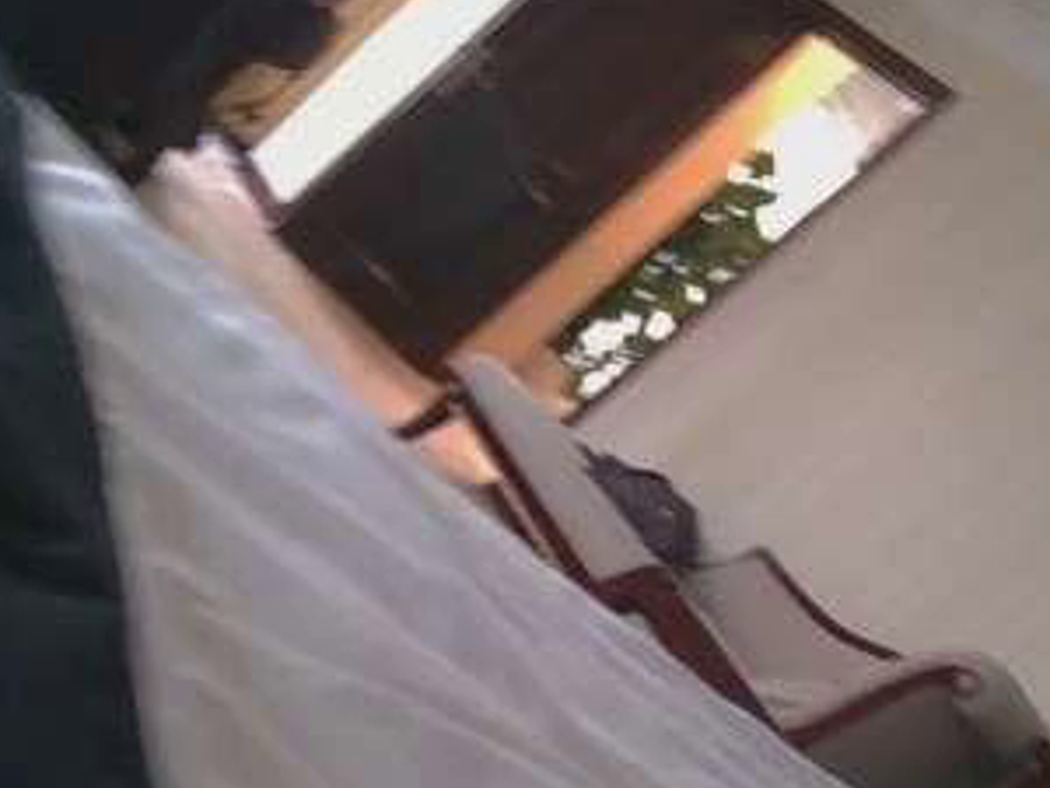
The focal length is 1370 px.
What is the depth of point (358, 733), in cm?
42.7
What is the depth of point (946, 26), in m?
4.728
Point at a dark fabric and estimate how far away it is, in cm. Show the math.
Location: (652, 506)
Opposite edges: (598, 453), (699, 554)
Size in the image = √((699 - 598)² + (554 - 453)²) = 143 px
Physical size ≈ 46.3 cm
Depth = focal length × physical size / size in the image = 1370 × 46.3 / 143 = 443.6 cm
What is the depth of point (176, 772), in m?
0.338
